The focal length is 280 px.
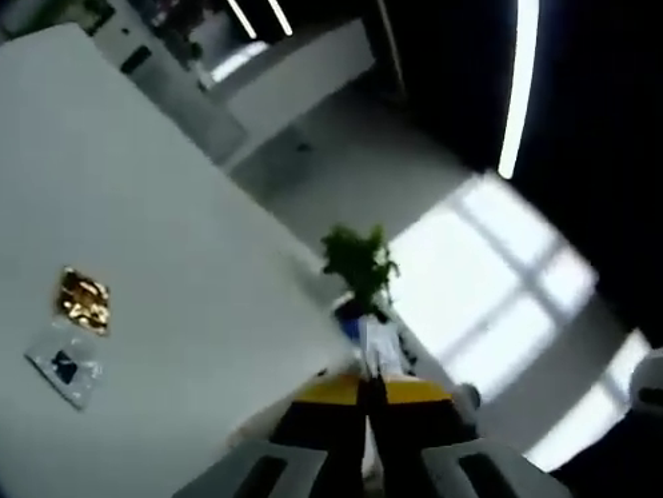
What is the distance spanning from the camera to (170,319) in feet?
0.987

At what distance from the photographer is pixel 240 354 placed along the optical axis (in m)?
0.388

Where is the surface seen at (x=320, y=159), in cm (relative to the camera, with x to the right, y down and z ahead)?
(-13.2, -99.9, 307.7)

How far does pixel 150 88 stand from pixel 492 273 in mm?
2719

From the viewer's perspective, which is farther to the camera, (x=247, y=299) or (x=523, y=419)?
(x=523, y=419)

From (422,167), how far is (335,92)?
1707 millimetres

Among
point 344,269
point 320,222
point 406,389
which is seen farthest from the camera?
point 320,222

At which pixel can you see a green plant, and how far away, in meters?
(359, 262), 1.121 meters

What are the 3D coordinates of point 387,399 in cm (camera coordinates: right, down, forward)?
(1.7, 5.0, 8.3)

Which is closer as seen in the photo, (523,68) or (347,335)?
(347,335)

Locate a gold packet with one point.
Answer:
(83, 299)

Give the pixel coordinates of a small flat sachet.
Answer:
(67, 366)

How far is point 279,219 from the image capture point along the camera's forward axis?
9.831 feet

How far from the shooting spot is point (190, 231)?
0.512 metres

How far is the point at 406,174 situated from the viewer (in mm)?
2739

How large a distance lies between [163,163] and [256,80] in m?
2.116

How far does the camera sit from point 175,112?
1035 millimetres

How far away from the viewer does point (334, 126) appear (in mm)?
3199

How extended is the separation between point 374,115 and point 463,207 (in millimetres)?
1564

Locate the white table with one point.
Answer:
(200,271)

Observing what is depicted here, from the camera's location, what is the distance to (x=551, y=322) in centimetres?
189.3
